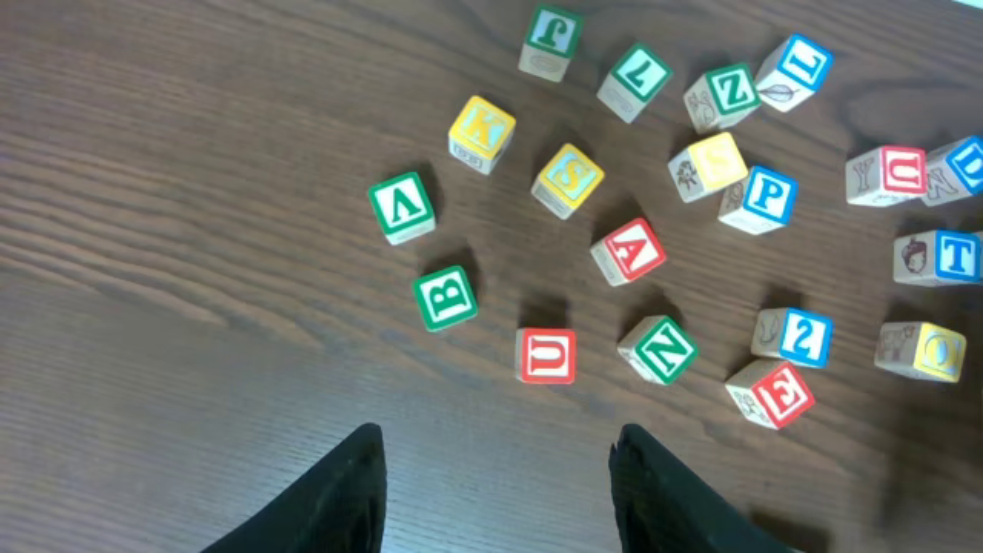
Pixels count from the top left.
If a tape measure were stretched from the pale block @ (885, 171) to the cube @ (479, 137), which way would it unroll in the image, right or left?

Left

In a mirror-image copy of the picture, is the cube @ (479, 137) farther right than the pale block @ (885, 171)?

Yes

